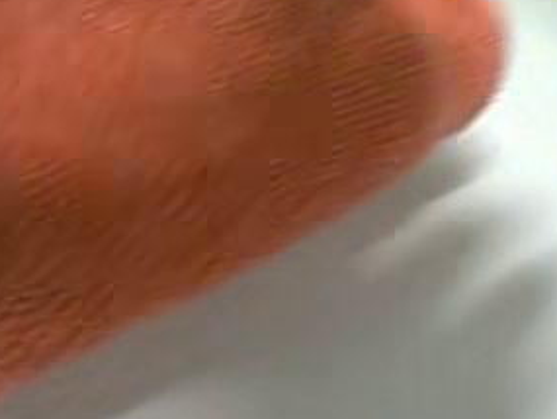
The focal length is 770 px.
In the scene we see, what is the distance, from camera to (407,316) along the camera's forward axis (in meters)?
0.190

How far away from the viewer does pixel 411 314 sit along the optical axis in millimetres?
191

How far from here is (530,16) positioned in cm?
44.3

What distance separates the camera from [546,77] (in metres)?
0.361

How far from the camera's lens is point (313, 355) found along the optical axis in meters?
0.173

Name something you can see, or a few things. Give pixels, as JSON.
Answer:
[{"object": "towel", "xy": [159, 77]}]
